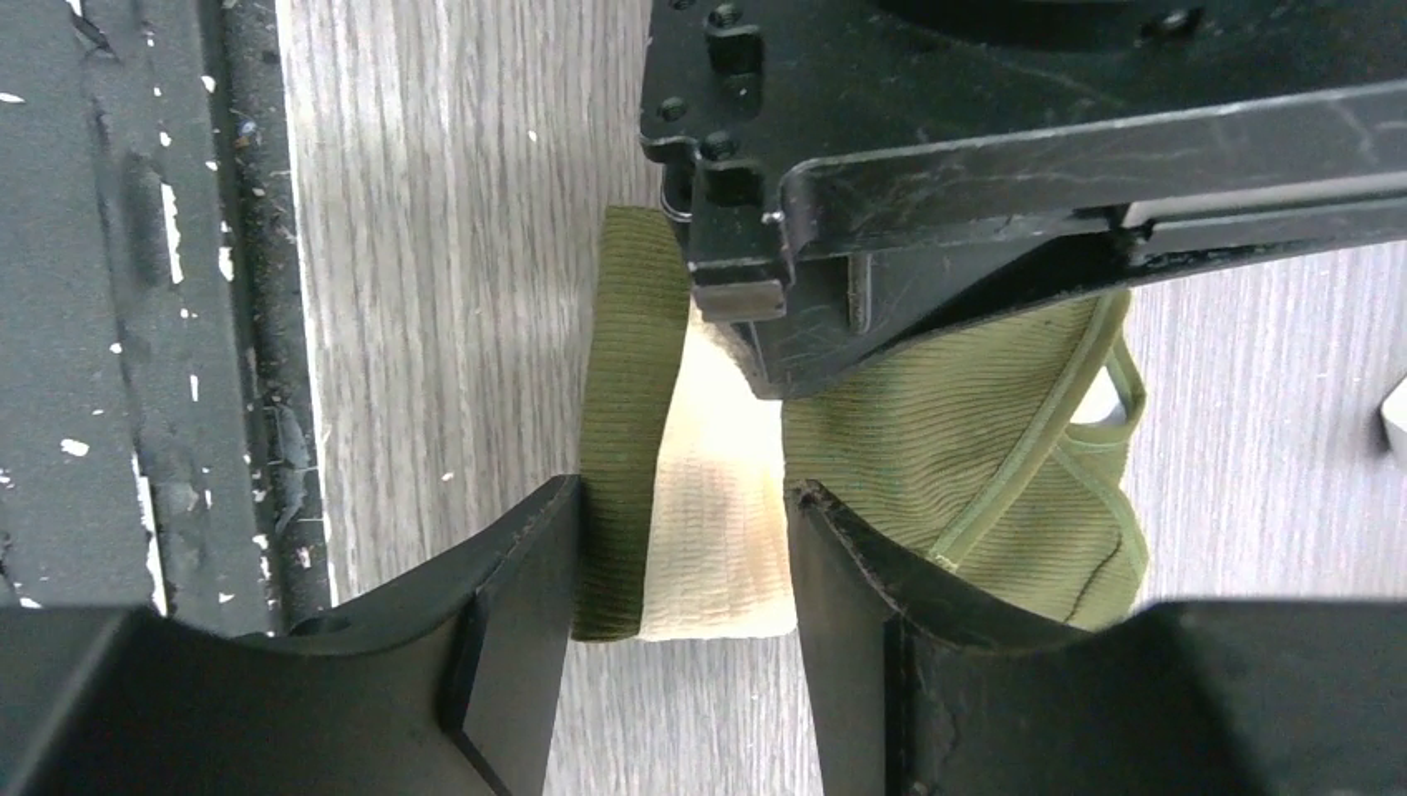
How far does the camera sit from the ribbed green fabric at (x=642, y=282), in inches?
It's about 6.2 in away.
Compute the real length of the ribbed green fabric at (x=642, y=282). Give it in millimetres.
Somewhere around 95 mm.
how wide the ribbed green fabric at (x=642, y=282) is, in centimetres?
1.8 cm, roughly.
